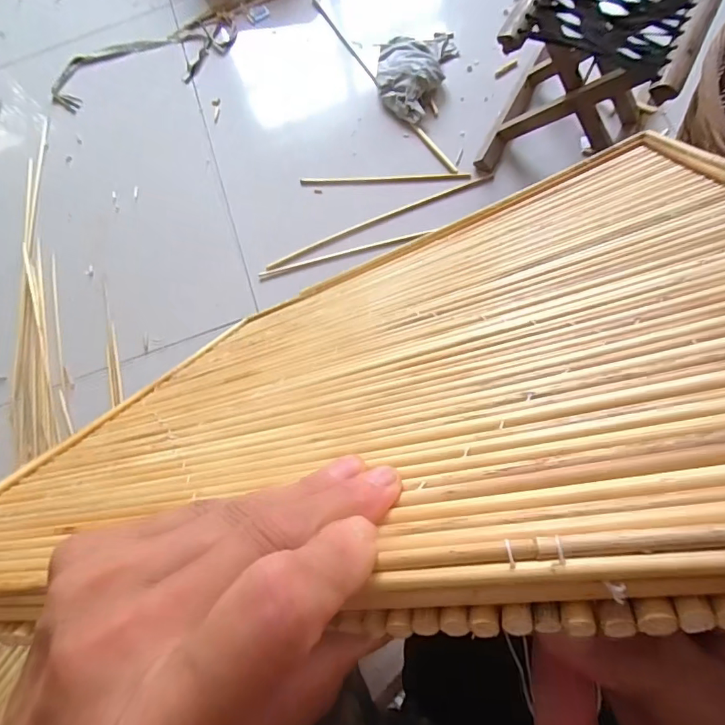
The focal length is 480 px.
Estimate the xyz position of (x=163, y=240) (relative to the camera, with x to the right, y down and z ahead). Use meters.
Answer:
(-0.365, -0.224, 0.874)

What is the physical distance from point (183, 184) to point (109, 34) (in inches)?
17.49

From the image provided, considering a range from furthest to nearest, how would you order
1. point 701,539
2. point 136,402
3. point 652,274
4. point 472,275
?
1. point 136,402
2. point 472,275
3. point 652,274
4. point 701,539

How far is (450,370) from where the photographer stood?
24.4 cm

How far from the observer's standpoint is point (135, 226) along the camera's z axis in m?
0.89

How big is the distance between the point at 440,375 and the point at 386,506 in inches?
3.75

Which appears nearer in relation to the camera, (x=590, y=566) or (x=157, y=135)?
(x=590, y=566)

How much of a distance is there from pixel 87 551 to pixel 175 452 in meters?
0.14

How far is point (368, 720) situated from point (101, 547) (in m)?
0.24

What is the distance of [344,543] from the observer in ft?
0.43

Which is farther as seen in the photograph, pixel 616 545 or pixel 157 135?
pixel 157 135

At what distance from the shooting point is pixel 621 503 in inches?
5.31

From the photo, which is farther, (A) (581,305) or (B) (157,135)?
(B) (157,135)

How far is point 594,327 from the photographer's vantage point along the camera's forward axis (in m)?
0.23

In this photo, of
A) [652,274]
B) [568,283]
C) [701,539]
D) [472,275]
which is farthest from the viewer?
[472,275]

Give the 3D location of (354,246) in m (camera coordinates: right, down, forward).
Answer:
(-0.014, -0.198, 0.811)

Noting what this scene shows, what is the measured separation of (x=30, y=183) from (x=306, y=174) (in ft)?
1.82

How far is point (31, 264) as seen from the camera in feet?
2.90

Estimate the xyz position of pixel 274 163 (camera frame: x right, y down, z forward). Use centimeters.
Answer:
(-16.8, -37.7, 90.5)

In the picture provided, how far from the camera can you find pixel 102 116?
3.172 ft

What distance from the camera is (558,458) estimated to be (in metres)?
0.16

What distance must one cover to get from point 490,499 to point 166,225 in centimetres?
88.5

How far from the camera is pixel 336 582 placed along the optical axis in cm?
12.0
